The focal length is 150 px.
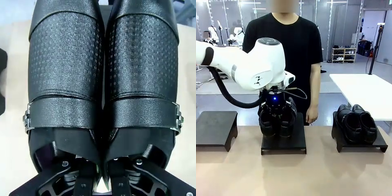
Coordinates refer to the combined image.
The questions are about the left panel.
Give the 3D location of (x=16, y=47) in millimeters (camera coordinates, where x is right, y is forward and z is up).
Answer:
(-223, 345, 138)

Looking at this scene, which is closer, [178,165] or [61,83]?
[61,83]

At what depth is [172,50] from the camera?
0.357 feet

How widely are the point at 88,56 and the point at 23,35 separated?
336 millimetres

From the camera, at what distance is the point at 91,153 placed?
0.101 m

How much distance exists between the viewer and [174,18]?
4.43 inches

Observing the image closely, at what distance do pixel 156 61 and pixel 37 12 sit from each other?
0.110 meters

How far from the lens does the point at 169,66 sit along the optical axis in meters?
0.107

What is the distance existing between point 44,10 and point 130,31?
0.245ft

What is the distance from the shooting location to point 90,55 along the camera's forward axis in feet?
0.353

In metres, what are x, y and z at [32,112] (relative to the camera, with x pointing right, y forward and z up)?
(-0.050, 0.105, -0.011)

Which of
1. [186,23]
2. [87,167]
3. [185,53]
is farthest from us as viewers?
[186,23]

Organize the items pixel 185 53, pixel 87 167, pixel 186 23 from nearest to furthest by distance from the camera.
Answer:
1. pixel 87 167
2. pixel 185 53
3. pixel 186 23

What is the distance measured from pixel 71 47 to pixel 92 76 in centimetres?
2.7

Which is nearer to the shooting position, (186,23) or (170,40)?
(170,40)

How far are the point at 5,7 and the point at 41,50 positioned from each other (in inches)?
61.33

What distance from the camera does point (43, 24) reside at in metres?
0.104

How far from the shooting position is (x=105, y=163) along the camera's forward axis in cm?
10.5

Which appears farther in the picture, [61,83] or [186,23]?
[186,23]

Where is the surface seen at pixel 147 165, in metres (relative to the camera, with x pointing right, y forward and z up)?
(0.034, 0.092, -0.047)

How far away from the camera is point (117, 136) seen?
0.103 meters

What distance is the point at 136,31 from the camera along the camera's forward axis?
104 millimetres

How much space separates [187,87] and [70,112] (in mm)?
359
